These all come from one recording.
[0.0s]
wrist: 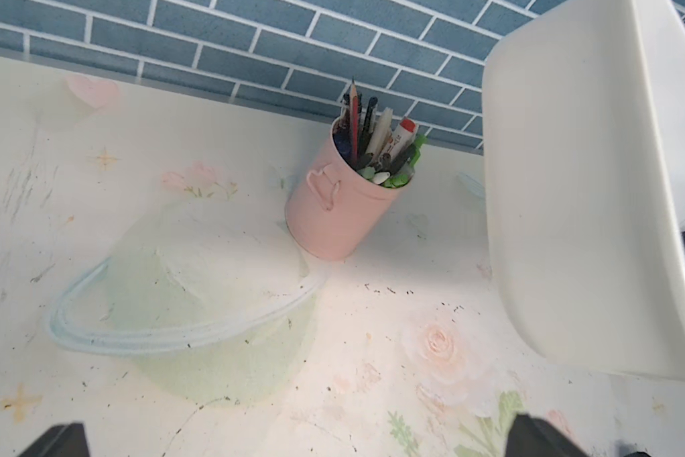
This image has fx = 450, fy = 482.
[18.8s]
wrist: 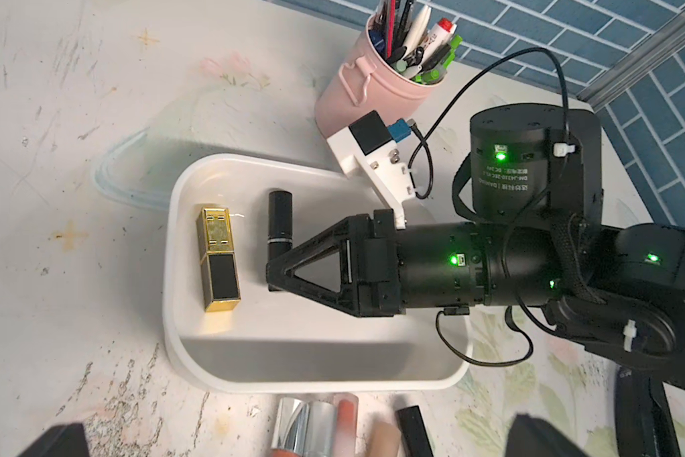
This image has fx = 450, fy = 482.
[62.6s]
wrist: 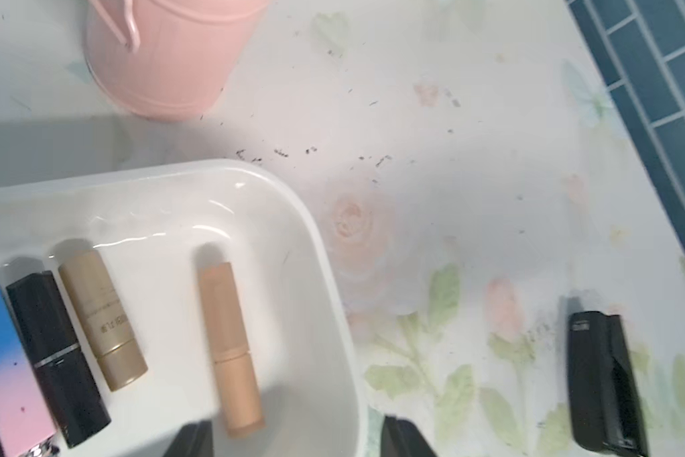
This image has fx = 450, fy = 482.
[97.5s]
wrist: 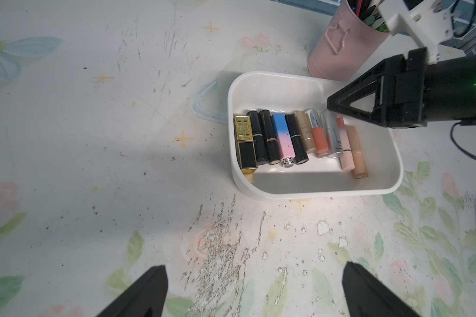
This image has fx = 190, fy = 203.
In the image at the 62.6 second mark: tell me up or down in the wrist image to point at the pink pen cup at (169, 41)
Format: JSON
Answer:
{"answer": "up"}
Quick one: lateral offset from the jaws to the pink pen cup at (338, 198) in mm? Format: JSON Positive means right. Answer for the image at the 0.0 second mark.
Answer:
{"right_mm": 40}
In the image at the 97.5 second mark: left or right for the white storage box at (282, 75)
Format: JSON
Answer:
{"answer": "right"}
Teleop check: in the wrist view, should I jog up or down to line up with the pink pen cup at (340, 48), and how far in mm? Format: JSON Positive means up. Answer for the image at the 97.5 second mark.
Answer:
{"up_mm": 95}
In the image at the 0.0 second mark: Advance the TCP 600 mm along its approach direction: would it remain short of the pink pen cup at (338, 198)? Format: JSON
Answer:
{"answer": false}
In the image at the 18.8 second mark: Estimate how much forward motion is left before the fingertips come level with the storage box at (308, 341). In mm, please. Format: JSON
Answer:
{"answer_mm": 211}
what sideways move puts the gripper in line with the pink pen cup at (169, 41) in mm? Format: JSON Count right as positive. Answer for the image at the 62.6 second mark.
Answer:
{"right_mm": -62}
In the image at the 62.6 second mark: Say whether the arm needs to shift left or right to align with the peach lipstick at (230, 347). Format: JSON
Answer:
{"answer": "left"}
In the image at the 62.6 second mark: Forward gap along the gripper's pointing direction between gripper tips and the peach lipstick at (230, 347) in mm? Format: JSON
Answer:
{"answer_mm": 120}
